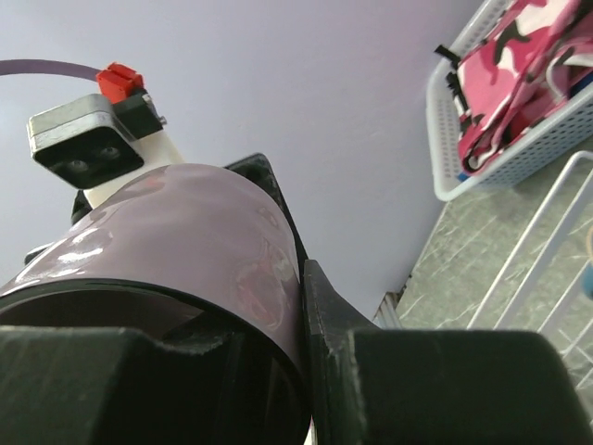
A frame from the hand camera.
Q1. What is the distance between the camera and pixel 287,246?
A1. Around 13.2 cm

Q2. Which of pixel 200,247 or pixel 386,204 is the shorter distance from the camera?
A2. Pixel 200,247

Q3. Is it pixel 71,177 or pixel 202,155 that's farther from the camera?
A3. Pixel 202,155

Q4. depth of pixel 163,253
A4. Around 9.1 cm

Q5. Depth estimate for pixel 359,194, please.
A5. Around 73.5 cm

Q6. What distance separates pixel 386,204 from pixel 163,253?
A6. Around 69.1 cm

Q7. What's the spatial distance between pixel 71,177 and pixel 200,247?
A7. Around 14.3 cm

